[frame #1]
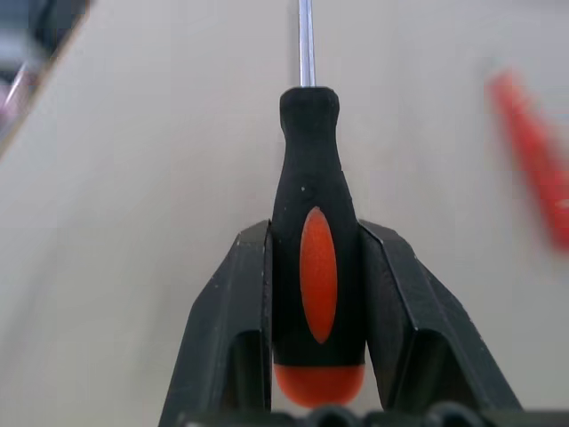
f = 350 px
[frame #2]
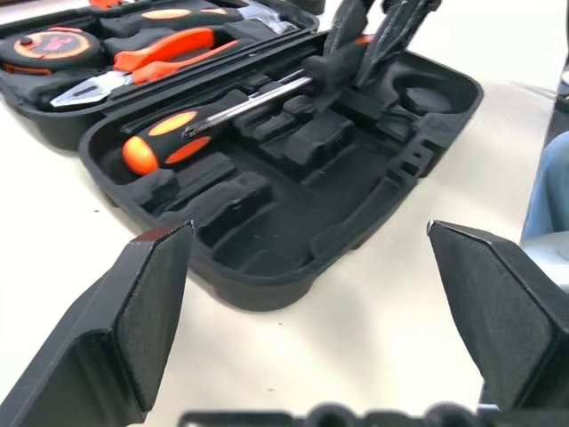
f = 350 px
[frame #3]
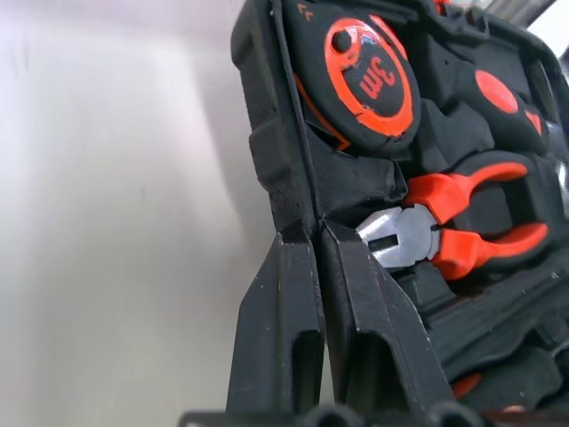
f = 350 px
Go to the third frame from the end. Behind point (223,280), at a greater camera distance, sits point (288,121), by three centimetres.
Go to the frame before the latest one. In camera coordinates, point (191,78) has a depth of twenty-three centimetres.
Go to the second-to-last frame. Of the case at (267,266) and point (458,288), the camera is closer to point (458,288).
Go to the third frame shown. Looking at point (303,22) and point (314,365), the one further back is point (303,22).
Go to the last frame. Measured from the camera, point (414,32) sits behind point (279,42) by five centimetres.
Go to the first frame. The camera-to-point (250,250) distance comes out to seven centimetres.
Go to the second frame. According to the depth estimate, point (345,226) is fifteen centimetres from the camera.
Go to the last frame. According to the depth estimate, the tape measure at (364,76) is eleven centimetres from the camera.
